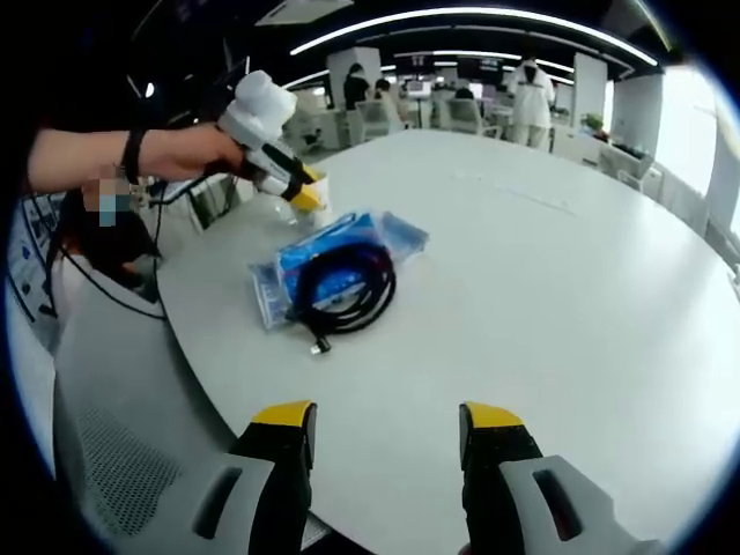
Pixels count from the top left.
the depth at the large white round table @ <555, 301> (cm)? No need to be exact.
=> ~23 centimeters
Is the surface at <268, 401> more distant from the camera than 10 centimeters?
=> yes
Depth to the surface at <399, 103>, please. Report lengths in cm. No need to be exact.
=> ~225 centimeters
How far from the camera would you say the surface at <178, 226> is (cm)? No need to be exact.
=> ~115 centimeters
Compute the depth of the surface at <417, 442> in camera coordinates. Report lengths in cm. No need to be exact.
=> ~16 centimeters
What is the distance between the camera and the surface at <493, 347> (cm)? No need to be exact.
=> ~20 centimeters
How far into the scene is the surface at <466, 116>, counting from the camera (cm)? No need to be exact.
=> ~204 centimeters
